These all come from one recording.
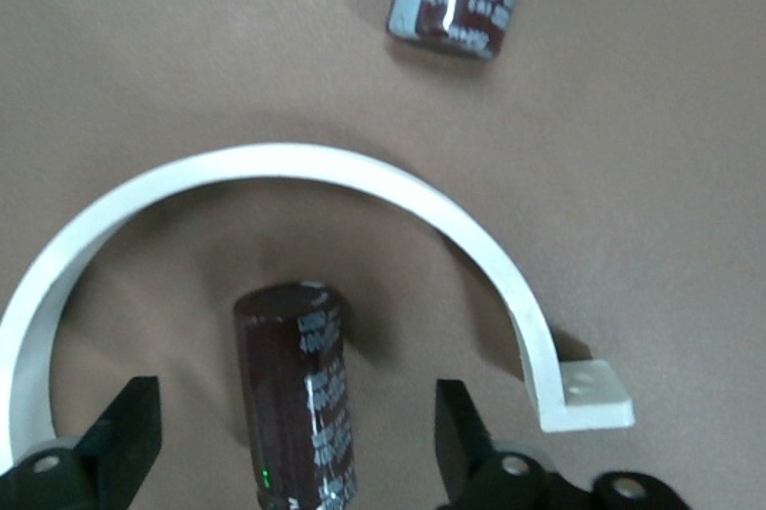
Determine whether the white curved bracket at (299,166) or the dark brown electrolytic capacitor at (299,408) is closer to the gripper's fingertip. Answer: dark brown electrolytic capacitor
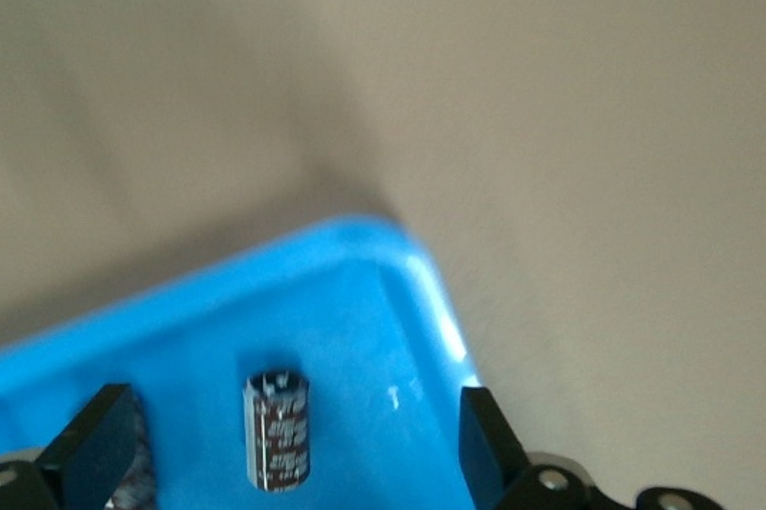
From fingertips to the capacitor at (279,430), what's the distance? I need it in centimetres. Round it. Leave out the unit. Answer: 9
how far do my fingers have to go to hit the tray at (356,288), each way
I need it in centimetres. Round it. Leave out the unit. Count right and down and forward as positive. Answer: 2, -2, 10
